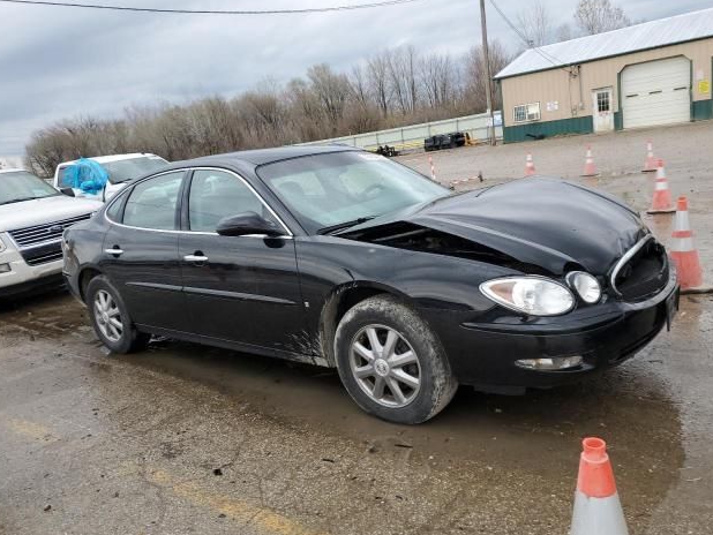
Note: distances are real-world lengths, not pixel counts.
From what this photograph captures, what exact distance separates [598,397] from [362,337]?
142 centimetres

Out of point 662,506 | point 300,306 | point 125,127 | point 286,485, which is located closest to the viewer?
point 662,506

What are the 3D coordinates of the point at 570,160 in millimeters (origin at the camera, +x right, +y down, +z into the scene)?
(6832, -3407, 20294)

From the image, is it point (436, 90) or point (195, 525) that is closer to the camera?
point (195, 525)

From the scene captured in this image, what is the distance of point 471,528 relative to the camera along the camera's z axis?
2704mm

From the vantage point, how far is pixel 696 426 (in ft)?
10.7

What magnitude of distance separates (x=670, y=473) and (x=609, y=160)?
1672 cm

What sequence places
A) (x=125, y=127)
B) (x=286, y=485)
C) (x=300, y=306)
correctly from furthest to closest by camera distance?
(x=125, y=127)
(x=300, y=306)
(x=286, y=485)

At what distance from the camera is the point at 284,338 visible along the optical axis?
4088 mm

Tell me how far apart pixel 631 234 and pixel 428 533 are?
2.12 meters

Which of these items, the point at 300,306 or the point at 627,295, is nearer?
the point at 627,295

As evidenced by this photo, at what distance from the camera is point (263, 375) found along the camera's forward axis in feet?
15.6

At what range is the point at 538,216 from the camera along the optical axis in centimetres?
363

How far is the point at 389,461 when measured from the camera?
3.31m

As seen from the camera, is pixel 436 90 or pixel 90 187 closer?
pixel 90 187

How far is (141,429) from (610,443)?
2.82 m

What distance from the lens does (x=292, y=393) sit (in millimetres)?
4346

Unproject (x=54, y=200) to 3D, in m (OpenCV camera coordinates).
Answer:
(-4.29, -0.96, 9.05)

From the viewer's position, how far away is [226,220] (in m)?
3.96

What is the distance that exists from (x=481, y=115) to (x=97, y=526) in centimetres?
4444

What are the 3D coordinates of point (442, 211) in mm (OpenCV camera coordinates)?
(516, -336, 3817)

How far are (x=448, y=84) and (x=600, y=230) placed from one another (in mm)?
77681

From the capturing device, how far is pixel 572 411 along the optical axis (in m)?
3.59
